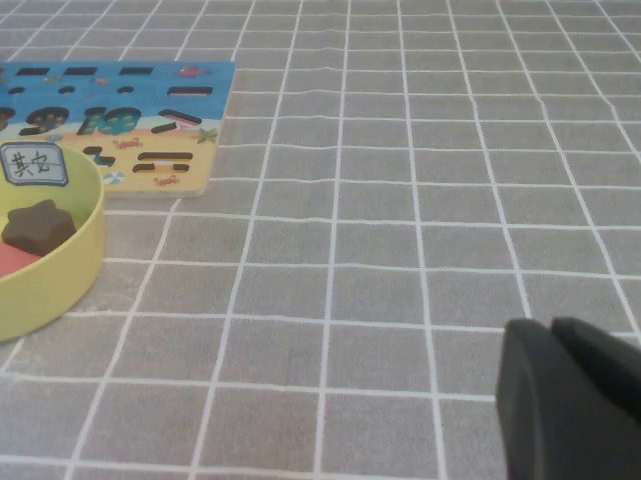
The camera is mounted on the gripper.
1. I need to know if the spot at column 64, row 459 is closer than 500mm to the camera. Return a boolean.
True
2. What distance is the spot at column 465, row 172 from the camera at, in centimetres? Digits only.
38.3
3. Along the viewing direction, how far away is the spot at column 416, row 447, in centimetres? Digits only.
24.2
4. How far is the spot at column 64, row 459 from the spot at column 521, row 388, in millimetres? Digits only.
203
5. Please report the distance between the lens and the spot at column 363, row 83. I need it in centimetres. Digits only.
47.8
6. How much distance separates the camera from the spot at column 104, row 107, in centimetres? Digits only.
44.9
